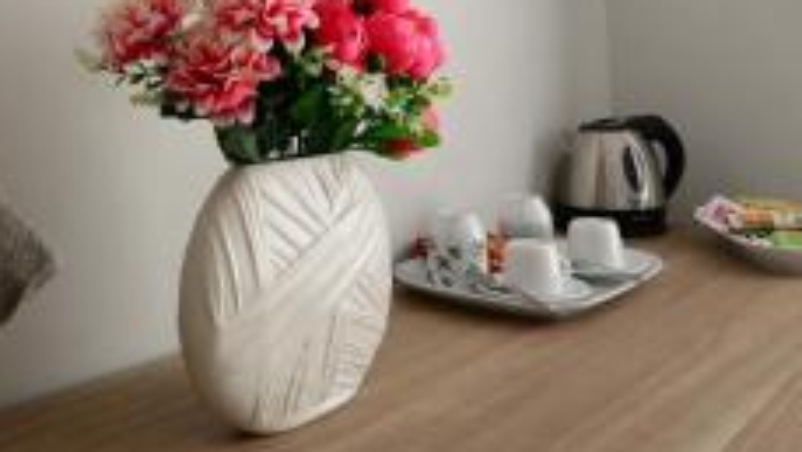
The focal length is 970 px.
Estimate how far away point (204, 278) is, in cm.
76.9
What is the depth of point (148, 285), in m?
0.981
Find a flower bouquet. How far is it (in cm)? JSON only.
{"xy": [288, 152], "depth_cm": 85.0}
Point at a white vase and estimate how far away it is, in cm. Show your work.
Location: (285, 292)
Edges: (253, 432), (313, 159)
Size in the image = sqrt((313 - 253)^2 + (432 - 159)^2) = 280 px
Physical size: about 22.9 cm
Depth = focal length * physical size / size in the image = 970 * 22.9 / 280 = 79.3 cm
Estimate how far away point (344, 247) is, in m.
0.826
